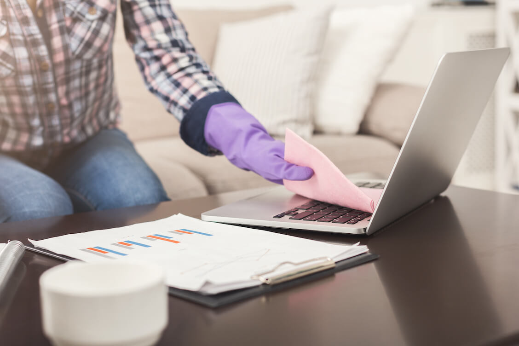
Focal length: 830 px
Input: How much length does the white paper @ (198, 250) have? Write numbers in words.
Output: Thirteen inches
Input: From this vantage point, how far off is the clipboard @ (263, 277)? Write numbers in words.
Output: Twenty-eight inches
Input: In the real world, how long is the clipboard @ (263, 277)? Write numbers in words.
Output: Twelve inches
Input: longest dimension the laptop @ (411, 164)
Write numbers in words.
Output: Fifteen inches
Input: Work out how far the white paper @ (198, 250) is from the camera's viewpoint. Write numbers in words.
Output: Thirty-one inches
